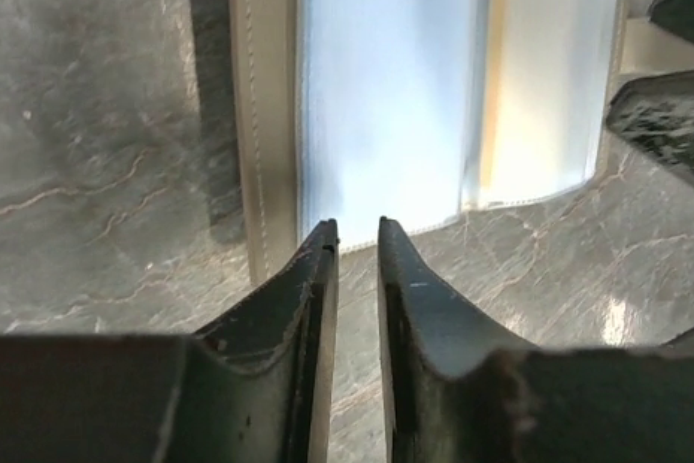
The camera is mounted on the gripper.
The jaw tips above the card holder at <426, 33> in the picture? No.
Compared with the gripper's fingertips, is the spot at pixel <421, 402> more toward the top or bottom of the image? Bottom.
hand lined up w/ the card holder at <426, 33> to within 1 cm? No.
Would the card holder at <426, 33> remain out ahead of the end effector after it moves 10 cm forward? No.
